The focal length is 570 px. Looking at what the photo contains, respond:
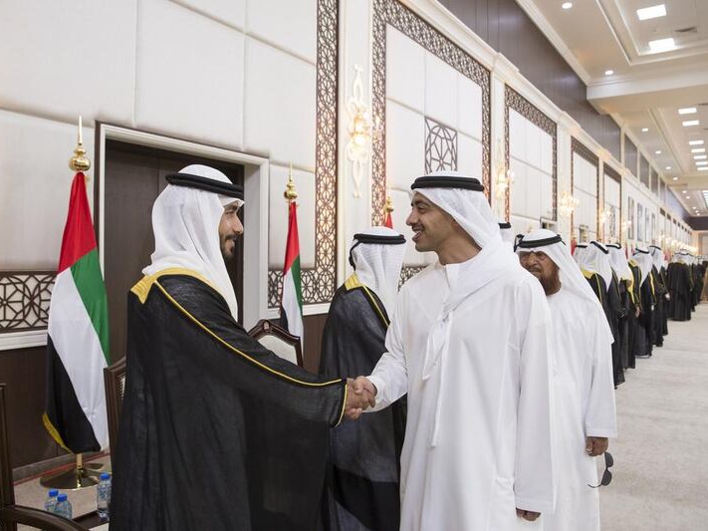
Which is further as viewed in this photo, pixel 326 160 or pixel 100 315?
pixel 326 160

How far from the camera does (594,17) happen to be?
9620mm

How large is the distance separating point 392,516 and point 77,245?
1.92 metres

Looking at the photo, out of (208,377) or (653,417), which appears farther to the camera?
(653,417)

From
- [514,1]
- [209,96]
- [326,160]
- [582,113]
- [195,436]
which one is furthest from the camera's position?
[582,113]

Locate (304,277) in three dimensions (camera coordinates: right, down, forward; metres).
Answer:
(-0.39, 0.09, 4.46)

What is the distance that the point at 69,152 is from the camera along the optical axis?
9.71 feet

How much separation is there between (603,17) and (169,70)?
8.61 metres

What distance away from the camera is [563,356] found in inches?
103

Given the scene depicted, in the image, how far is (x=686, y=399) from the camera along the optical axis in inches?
234

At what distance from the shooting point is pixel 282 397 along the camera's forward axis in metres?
1.69

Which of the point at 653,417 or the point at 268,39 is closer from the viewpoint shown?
the point at 268,39

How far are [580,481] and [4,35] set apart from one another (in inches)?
129

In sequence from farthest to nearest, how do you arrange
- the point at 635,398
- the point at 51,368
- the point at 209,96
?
the point at 635,398
the point at 209,96
the point at 51,368

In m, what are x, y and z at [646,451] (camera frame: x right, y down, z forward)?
(2.15, 1.37, 4.28)

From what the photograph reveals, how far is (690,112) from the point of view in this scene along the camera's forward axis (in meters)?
15.2

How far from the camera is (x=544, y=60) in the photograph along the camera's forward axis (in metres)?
10.0

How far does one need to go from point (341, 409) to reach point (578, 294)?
158 cm

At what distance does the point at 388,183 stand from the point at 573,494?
363 cm

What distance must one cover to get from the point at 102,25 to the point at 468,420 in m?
2.82

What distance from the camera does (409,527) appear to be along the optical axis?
1.78 m

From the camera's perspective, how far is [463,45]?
691cm

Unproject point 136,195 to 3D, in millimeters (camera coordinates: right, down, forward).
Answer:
(-1350, -433, 3531)
